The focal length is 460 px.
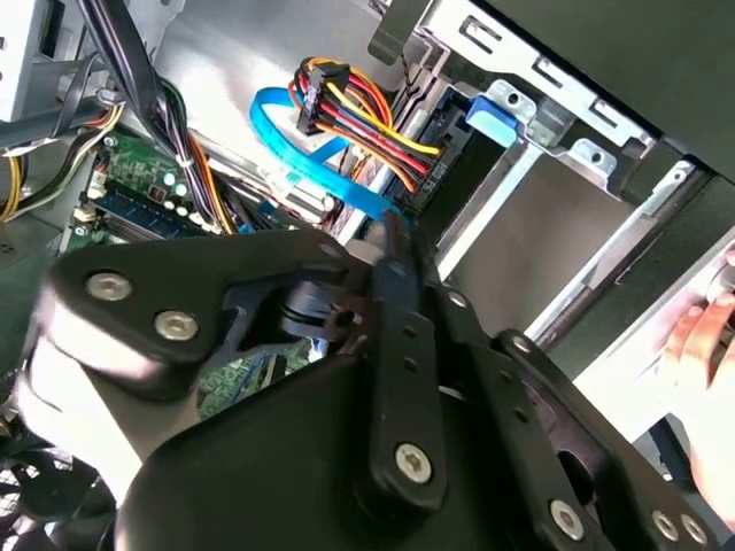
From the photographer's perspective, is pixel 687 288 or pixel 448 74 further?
pixel 687 288

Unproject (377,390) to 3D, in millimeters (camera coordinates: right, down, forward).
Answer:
(2, 20, 77)

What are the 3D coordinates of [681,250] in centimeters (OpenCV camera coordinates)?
(10.5, -0.7, 15.0)

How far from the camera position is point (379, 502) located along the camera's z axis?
62 mm

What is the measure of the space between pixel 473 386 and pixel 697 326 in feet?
1.13

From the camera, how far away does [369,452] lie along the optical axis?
6.5cm

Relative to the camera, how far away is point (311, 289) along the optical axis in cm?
11.0

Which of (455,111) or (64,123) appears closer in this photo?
(455,111)

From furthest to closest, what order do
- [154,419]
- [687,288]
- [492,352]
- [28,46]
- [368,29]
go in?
[687,288], [368,29], [28,46], [492,352], [154,419]

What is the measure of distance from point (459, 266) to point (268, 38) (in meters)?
0.19

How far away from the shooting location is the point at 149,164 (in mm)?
298

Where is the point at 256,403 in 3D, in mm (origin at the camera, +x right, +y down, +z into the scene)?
(-18, 22, 75)

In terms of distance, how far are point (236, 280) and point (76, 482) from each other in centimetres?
32.4

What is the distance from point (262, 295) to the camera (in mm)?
100

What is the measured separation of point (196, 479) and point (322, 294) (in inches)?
2.29

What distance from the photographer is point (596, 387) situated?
0.41 metres

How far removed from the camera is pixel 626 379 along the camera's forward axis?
0.40m

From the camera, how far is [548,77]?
13.1cm

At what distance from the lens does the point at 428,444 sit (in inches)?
2.78

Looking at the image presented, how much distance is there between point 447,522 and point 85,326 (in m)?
0.06

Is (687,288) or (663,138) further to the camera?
(687,288)

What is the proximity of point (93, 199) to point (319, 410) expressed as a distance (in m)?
0.28

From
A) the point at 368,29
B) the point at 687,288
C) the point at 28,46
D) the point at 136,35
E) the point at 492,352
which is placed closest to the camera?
the point at 492,352
